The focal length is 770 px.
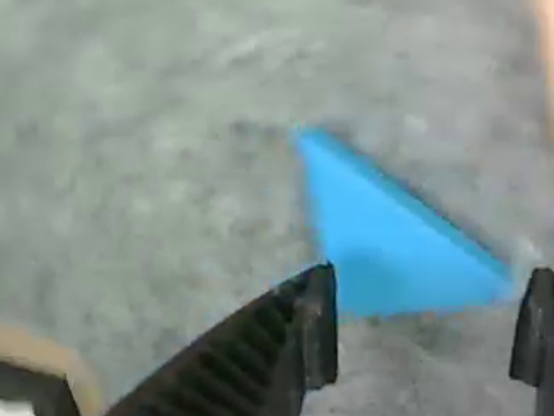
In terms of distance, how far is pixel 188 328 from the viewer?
15.2 centimetres

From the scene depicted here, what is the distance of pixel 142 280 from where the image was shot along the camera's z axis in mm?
148

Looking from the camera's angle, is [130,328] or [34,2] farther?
[130,328]

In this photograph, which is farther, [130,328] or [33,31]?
[130,328]

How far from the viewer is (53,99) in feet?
0.43

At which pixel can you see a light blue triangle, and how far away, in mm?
(386, 239), 130 mm

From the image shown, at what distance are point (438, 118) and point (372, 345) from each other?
49mm

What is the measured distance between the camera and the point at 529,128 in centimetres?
12.7

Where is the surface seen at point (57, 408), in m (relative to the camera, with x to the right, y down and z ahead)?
(-0.041, 0.038, 0.157)

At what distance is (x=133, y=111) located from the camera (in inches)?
5.18

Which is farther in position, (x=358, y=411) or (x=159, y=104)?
(x=358, y=411)

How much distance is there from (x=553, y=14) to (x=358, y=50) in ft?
0.10

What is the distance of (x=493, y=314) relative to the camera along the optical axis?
14.6 centimetres

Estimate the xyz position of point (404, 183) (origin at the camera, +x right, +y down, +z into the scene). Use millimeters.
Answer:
(22, -4, 134)

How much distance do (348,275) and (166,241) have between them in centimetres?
3.4

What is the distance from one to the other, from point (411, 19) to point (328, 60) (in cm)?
1.5

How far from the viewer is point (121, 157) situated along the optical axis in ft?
0.45

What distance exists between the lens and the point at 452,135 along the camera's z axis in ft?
0.42
